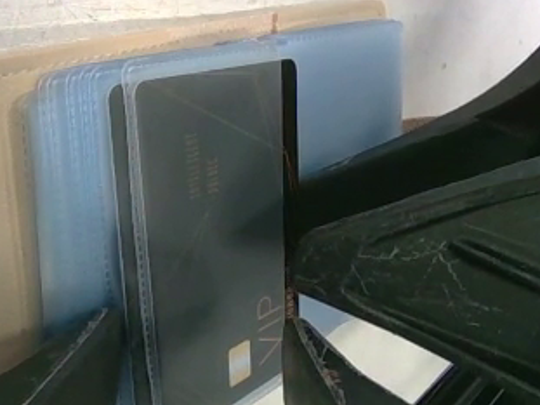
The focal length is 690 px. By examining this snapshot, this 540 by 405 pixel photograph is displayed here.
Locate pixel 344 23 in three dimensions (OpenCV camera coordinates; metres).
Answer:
(0.021, -0.051, 0.201)

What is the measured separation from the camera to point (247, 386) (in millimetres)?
180

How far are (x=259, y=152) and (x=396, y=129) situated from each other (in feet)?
0.237

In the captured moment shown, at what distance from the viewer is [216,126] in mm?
154

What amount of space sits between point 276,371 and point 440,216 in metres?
0.071

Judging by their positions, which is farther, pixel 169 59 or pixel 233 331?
pixel 233 331

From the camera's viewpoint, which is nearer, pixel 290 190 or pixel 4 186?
pixel 4 186

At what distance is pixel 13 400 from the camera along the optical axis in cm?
9.0

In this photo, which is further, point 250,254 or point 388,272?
point 250,254

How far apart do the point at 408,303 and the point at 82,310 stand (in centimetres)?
7.0

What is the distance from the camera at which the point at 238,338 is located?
173 mm

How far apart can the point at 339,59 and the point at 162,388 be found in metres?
0.100

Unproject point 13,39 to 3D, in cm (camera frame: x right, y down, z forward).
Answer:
(-4.8, -3.0, 12.6)

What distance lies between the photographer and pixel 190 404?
16.4 centimetres

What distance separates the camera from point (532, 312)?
15.3 cm

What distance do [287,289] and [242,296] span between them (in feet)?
0.061

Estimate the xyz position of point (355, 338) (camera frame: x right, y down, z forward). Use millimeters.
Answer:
(31, 50, 254)

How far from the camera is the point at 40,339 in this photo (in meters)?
0.132

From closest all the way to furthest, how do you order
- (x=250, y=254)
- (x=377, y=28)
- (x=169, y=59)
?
(x=169, y=59)
(x=250, y=254)
(x=377, y=28)

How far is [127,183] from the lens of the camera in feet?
0.457

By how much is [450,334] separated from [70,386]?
8.6 centimetres

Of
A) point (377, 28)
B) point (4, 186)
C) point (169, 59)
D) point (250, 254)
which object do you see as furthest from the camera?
point (377, 28)

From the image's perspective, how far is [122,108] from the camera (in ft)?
0.442
